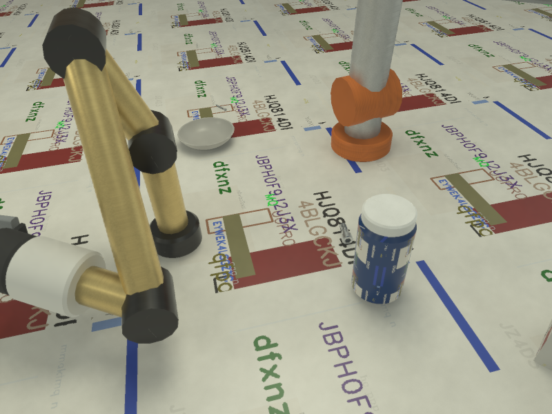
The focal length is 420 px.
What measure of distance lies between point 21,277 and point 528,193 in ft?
2.267

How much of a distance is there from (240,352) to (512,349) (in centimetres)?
29.4

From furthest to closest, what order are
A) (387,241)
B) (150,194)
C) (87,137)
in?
(150,194)
(387,241)
(87,137)

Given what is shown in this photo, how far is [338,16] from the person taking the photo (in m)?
1.389

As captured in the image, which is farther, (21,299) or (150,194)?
(150,194)

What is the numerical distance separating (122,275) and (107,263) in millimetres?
183

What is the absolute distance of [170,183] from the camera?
0.521 meters

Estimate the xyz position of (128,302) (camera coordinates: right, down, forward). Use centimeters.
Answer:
(-14.2, 9.2, 40.7)

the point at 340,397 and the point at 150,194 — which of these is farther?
the point at 150,194

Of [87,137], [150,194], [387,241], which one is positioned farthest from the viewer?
[150,194]

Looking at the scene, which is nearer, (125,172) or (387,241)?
(125,172)

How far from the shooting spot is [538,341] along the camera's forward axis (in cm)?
46.3

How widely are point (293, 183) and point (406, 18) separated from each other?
0.941 metres

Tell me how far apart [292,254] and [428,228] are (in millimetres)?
200

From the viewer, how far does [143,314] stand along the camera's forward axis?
39.8 centimetres

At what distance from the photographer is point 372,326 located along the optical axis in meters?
0.486

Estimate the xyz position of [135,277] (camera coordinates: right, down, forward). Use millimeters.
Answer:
(-136, 68, 410)

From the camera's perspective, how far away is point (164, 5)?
1583 mm

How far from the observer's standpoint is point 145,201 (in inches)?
26.79

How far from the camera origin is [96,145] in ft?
1.315

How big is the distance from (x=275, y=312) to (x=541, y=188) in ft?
1.553

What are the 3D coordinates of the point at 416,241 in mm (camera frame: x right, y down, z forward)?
(195, 48, 587)

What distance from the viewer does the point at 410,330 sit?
0.480 meters
